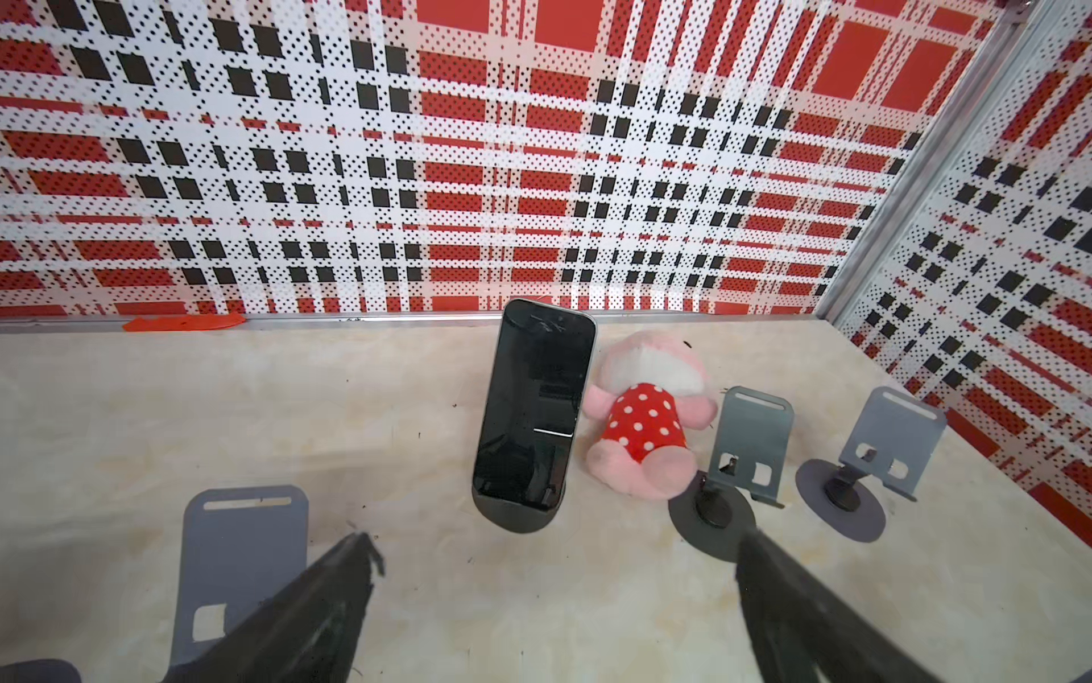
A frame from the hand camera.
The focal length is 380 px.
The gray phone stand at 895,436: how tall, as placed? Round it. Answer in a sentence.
Its top is 0.11 m up.
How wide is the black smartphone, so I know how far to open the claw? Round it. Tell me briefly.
Something like 0.07 m.
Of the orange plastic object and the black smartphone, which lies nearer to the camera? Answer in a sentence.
It's the black smartphone.
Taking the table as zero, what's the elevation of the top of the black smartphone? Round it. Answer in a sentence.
It reaches 0.16 m.
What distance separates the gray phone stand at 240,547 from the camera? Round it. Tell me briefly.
Maybe 0.20 m.
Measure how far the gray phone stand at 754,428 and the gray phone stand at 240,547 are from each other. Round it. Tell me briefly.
Somewhere around 0.35 m.
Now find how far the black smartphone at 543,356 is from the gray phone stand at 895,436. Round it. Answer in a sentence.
I'd say 0.34 m.
